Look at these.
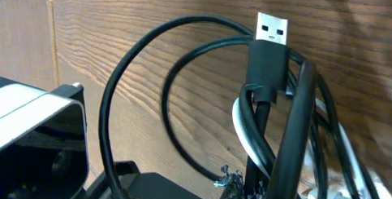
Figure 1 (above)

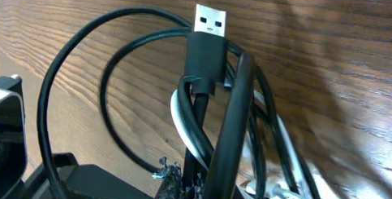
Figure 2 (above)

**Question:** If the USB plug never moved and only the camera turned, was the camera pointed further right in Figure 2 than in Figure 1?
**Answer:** yes

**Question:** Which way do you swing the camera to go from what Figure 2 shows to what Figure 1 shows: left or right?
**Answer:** left

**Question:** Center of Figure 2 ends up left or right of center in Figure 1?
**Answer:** right

